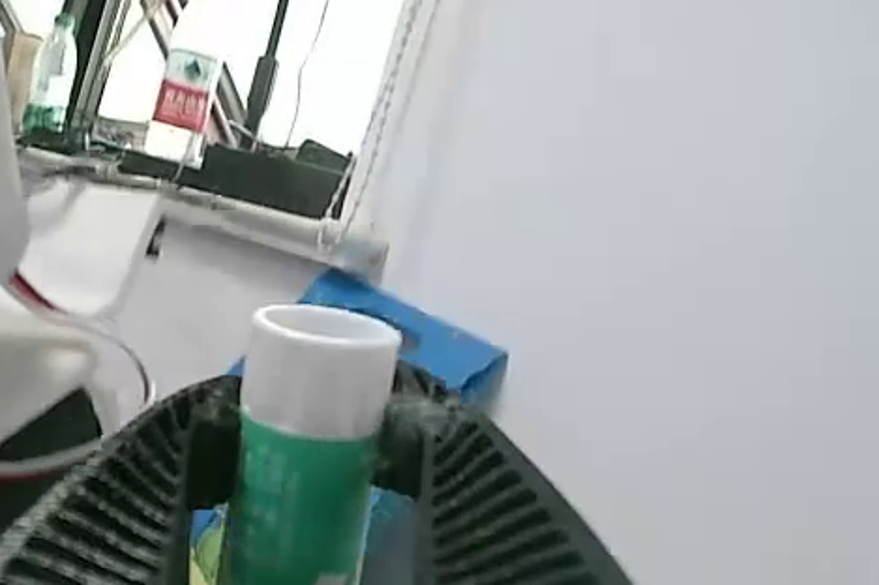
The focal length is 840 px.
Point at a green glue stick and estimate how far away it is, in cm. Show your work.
Pixel: (317, 360)
Edge pixels: (237, 485), (368, 507)
Size in the image = √((368 − 237)² + (507 − 485)²) = 133 px
Real size ≈ 1.8 cm
Depth = focal length × real size / size in the image = 840 × 1.8 / 133 = 11.4 cm
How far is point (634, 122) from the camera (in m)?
0.541
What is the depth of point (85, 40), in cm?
144.8
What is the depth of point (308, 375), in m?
0.108
